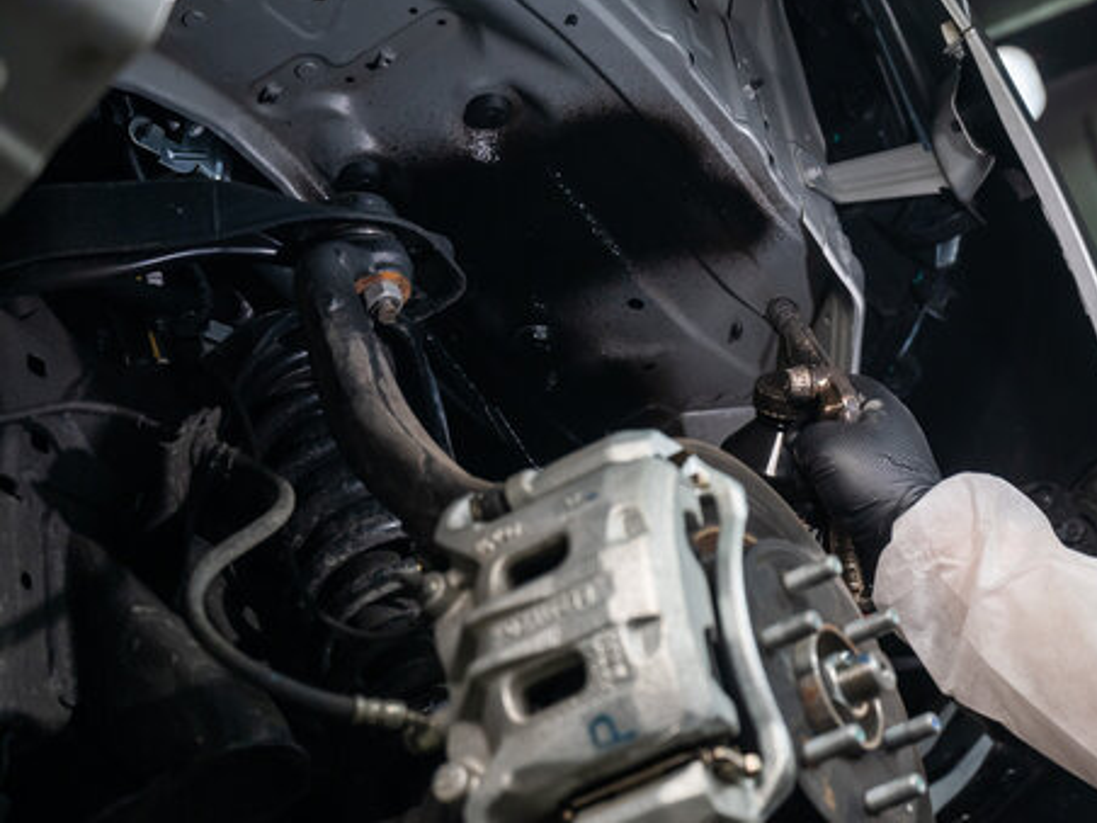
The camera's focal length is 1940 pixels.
(1) To grasp the black rubber glove at (867, 469), what opening width is needed?
Solution: approximately 0.11 meters
(2) What's the as-the-crow-flies distance from the coil spring at (336, 528) to the black rubber glove at (867, 469)?
Solution: approximately 0.40 meters
